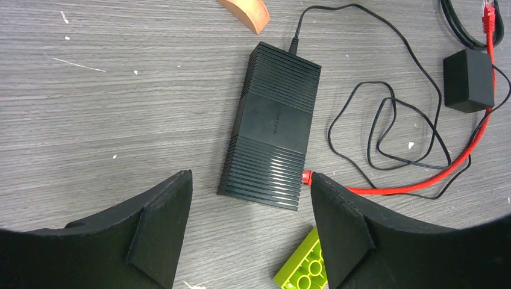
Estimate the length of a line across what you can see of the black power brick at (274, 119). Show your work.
Physical span ≈ 13.8 cm
Edges: (257, 201), (289, 53)
Span in pixels = √((289 − 257)² + (201 − 53)²) = 151 px
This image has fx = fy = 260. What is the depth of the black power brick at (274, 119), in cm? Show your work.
Depth = focal length × physical span ÷ span in pixels = 260 × 13.8 ÷ 151 = 23.8 cm
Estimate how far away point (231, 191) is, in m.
0.205
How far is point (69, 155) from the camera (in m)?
0.194
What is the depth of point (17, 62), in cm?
19.2
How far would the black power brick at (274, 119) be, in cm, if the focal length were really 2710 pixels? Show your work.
Depth = focal length × physical span ÷ span in pixels = 2710 × 13.8 ÷ 151 = 247.7 cm
